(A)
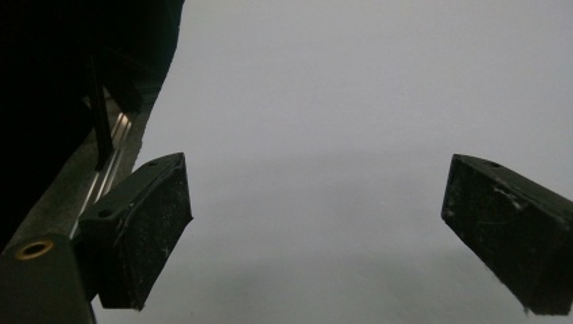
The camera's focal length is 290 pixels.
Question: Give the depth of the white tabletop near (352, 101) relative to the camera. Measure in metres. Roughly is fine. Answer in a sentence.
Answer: From the look of it, the white tabletop near (352, 101) is 0.19 m from the camera.

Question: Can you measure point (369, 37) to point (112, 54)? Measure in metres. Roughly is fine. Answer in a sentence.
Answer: The estimated distance from point (112, 54) to point (369, 37) is 1.08 m.

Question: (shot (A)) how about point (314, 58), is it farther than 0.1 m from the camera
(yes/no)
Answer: yes

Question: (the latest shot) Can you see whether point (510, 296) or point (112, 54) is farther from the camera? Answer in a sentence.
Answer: When point (510, 296) and point (112, 54) are compared by camera distance, the farther is point (112, 54).

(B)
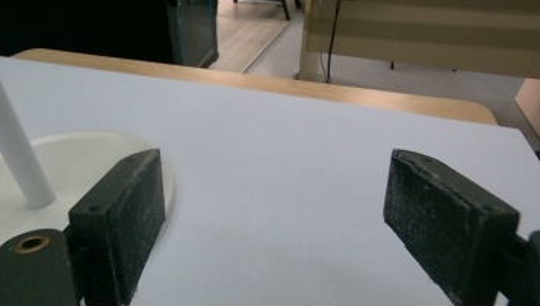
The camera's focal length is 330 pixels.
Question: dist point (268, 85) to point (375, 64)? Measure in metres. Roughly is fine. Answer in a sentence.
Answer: A straight line from point (268, 85) to point (375, 64) would be 2.04 m long.

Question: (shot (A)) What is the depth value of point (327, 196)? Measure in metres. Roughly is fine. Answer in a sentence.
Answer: The image puts point (327, 196) at a depth of 0.15 m.

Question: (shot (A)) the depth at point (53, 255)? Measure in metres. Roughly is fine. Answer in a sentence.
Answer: The estimated depth of point (53, 255) from the camera is 0.06 m.

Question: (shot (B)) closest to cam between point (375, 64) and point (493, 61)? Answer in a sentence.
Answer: Between point (375, 64) and point (493, 61), the one closer to the camera is point (493, 61).

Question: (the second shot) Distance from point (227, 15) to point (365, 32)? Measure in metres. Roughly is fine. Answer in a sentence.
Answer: Measured point to point, point (365, 32) and point (227, 15) are 2.27 m apart.

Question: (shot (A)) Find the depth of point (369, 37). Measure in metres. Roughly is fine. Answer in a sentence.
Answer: Point (369, 37) sits 0.24 m from the camera.

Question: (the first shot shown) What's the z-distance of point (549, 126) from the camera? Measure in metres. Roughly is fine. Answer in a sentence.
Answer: The range from the camera to point (549, 126) is 0.16 m.

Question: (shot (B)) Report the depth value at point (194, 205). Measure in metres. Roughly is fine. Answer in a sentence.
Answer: The z-distance from the camera to point (194, 205) is 0.27 m.

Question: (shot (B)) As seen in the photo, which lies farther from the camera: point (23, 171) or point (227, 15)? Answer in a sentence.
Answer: Of point (23, 171) and point (227, 15), the one farther from the camera is point (227, 15).

